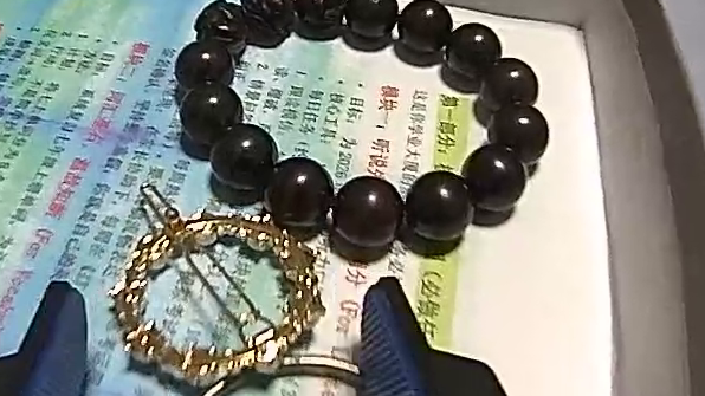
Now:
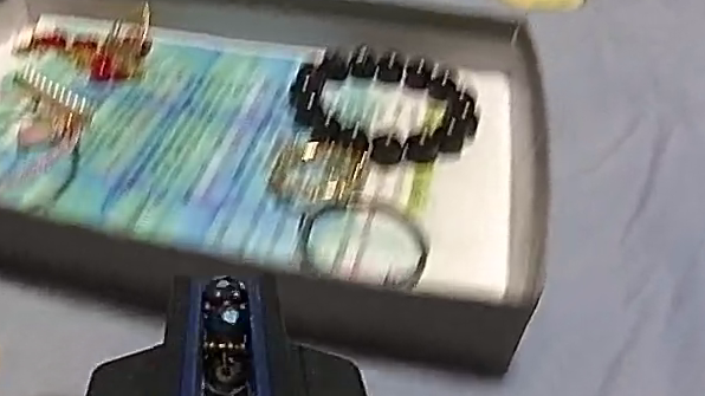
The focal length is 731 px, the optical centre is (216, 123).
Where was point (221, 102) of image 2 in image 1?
[52, 92]
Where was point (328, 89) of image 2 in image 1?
[250, 64]
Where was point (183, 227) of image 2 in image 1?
out of view
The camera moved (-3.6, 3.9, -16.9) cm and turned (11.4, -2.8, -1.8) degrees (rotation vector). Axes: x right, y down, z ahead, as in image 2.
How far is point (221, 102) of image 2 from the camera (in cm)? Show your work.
Same point in image 1: (52, 92)
Lens distortion: small
With the camera's turn undone = (52, 92) rotated by (-11.4, 2.8, 1.8) degrees = (86, 233)
Disparity in x = 86 − 221 = -135 px
Pixels from centre = 86 − 216 = -130 px
Depth = (focal length × move right − pixels from centre × move ahead) ÷ disparity = (731 × (-3.6) − (-130) × (-16.9)) ÷ (-135) = (-2631.6 − 2197) ÷ (-135) = -4828.6 ÷ (-135) = 35.8 cm
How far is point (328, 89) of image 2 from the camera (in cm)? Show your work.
Same point in image 1: (250, 64)
Lens distortion: small
With the camera's turn undone = (250, 64) rotated by (-11.4, 2.8, 1.8) degrees = (286, 212)
Disparity in y = 212 − 89 = 123 px
Pixels from centre = 212 − 123 = 89 px
Depth = (focal length × move down − pixels from centre × move ahead) ÷ disparity = (731 × 3.9 − 89 × (-16.9)) ÷ 123 = (2850.9 − (-1504.1)) ÷ 123 = 4355 ÷ 123 = 35.4 cm
